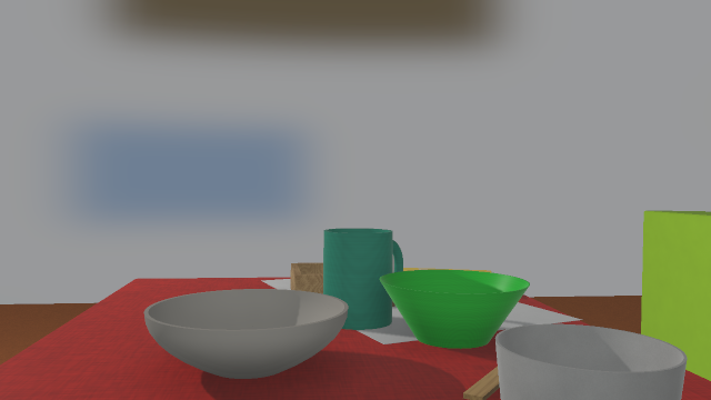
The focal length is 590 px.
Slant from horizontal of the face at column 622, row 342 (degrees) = 84
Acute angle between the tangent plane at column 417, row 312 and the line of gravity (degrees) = 33
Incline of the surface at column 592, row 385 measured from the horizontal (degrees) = 84
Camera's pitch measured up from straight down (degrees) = 89
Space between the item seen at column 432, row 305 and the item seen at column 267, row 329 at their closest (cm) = 5
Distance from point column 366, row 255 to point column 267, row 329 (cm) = 20
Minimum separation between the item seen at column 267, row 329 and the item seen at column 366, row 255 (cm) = 6
